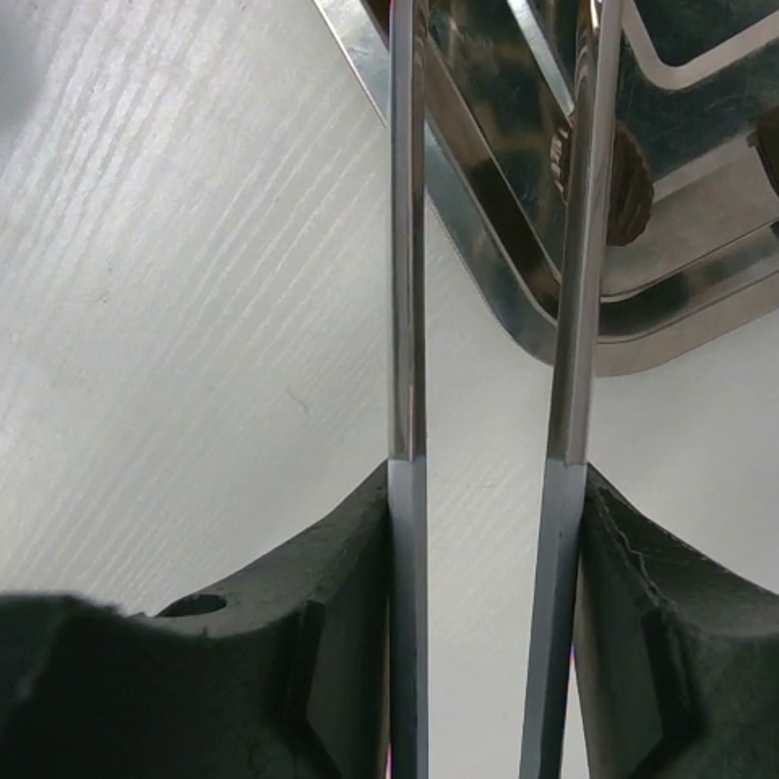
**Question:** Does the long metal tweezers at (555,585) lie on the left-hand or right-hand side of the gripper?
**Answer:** right

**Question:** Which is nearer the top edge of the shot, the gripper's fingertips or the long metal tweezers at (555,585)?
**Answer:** the gripper's fingertips

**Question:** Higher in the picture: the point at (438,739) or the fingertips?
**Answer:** the fingertips

